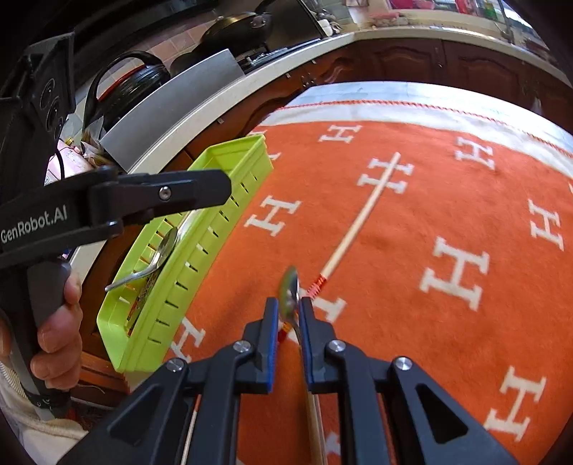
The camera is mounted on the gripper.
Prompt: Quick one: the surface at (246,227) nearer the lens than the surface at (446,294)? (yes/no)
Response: no

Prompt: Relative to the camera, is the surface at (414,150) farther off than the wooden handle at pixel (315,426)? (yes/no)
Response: yes

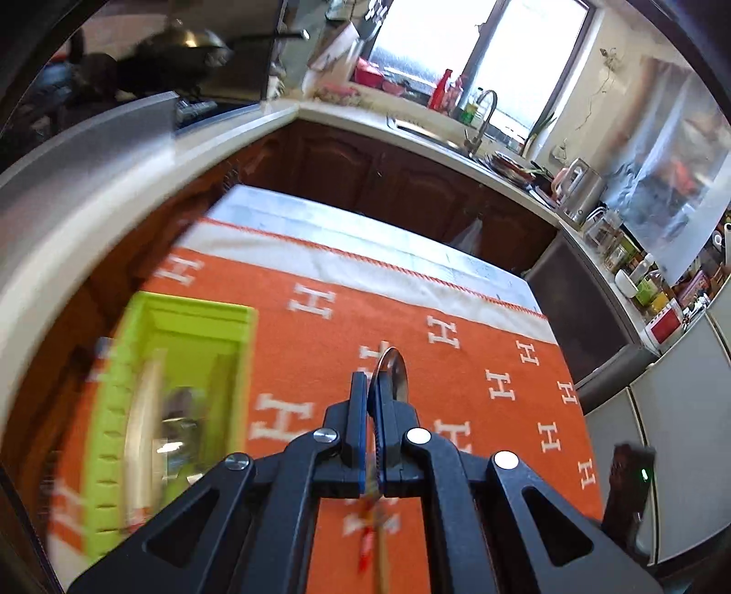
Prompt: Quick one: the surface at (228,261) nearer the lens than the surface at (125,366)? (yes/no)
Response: no

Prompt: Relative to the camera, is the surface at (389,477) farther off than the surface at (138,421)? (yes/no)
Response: no

